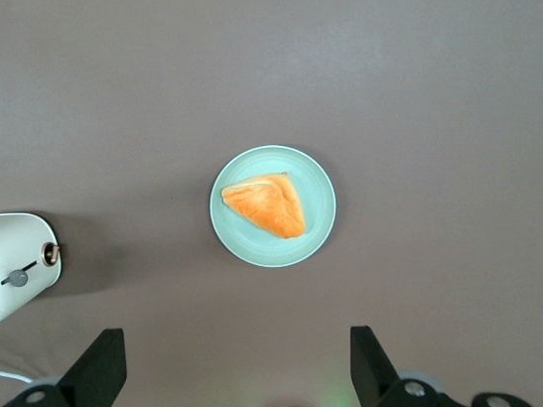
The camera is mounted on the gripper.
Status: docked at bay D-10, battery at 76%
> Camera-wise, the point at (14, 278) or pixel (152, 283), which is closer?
the point at (14, 278)
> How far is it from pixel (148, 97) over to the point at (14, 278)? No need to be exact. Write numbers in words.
thirteen inches
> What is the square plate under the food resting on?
The plate is round, not square, and it rests on a plain grey-brown surface.
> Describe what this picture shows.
A golden-brown, roughly triangular piece of bread or pastry sits on a round pale green plate on a plain grey-brown surface, with part of a white appliance at the left and dark gripper fingers at the bottom edge.
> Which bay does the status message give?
The status message gives bay D-10.
